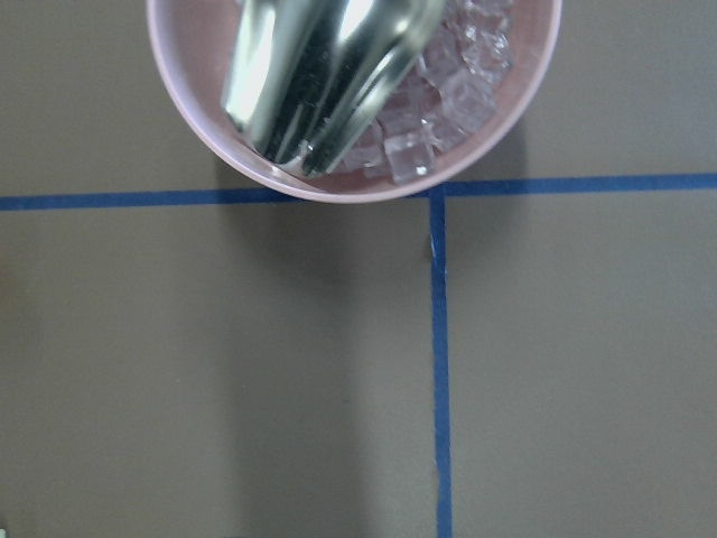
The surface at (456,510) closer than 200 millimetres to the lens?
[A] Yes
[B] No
B
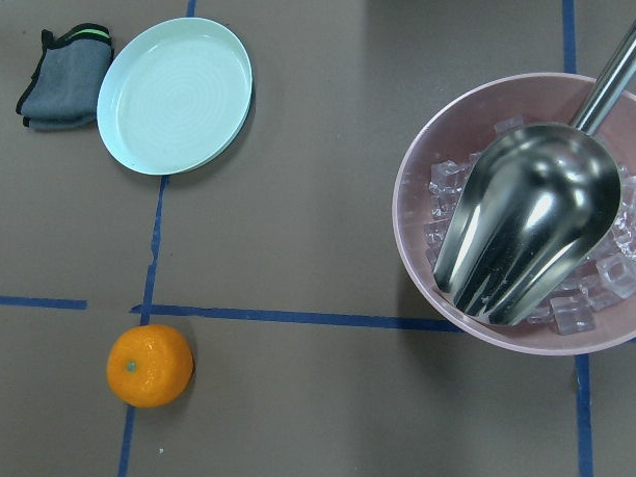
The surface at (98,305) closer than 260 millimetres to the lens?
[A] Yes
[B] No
B
